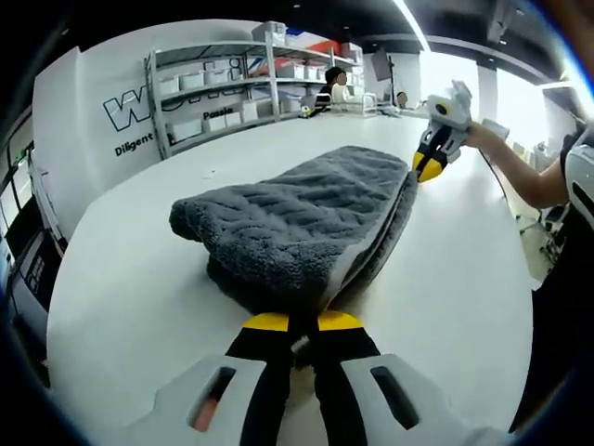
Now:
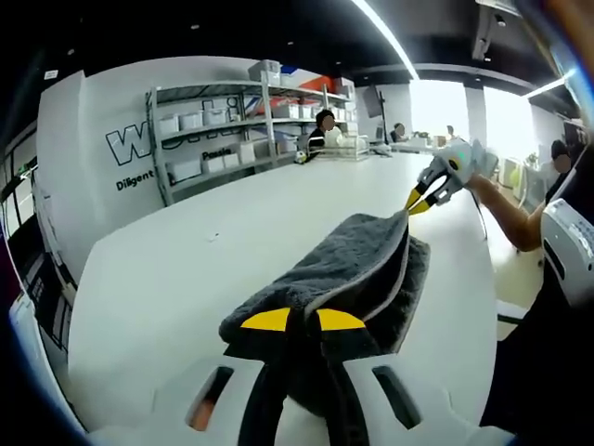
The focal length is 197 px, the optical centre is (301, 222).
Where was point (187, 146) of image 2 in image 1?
[187, 107]
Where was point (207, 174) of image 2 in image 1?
[208, 133]
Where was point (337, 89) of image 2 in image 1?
[344, 53]
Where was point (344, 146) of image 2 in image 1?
[351, 102]
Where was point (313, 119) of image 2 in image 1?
[319, 80]
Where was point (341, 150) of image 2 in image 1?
[347, 105]
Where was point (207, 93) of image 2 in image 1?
[209, 54]
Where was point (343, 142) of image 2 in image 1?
[350, 98]
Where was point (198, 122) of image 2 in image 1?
[199, 81]
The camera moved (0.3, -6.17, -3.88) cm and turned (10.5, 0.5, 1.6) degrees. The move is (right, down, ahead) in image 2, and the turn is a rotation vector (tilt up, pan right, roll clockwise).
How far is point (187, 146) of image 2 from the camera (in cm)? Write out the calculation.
In image 1: (187, 107)
Lens distortion: too large to triangulate
Depth by eye ~ 220.9 cm
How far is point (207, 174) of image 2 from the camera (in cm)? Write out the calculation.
In image 1: (208, 133)
Lens distortion: too large to triangulate
Depth by eye ~ 216.5 cm
